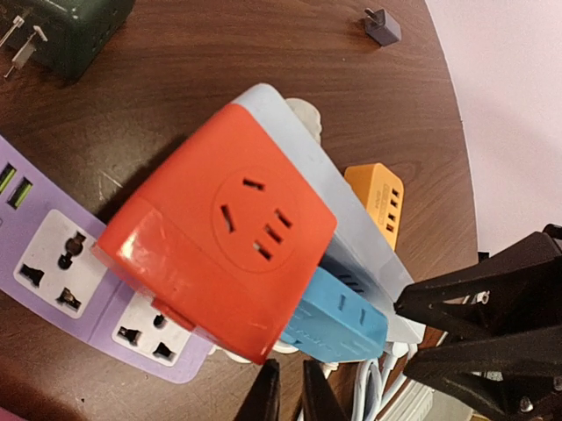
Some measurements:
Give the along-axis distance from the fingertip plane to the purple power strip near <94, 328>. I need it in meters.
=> Roughly 0.008 m.
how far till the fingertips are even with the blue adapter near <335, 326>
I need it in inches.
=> Roughly 0.9 in.
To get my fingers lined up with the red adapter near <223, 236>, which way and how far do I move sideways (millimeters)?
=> Left 18 mm.
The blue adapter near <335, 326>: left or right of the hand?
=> Right.
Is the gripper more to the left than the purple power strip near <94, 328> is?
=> No.
